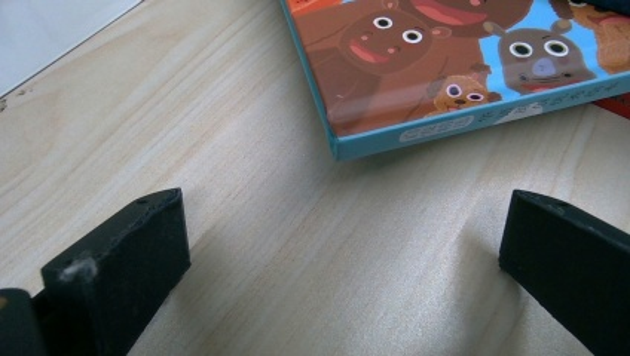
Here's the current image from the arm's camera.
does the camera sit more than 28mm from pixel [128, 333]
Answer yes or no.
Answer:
yes
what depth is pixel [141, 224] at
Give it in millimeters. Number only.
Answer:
66
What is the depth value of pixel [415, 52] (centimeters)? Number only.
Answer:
8.8
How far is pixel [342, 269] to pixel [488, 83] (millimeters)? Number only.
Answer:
64
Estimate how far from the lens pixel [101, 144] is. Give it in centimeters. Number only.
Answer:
11.4
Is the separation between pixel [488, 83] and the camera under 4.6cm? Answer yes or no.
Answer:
no
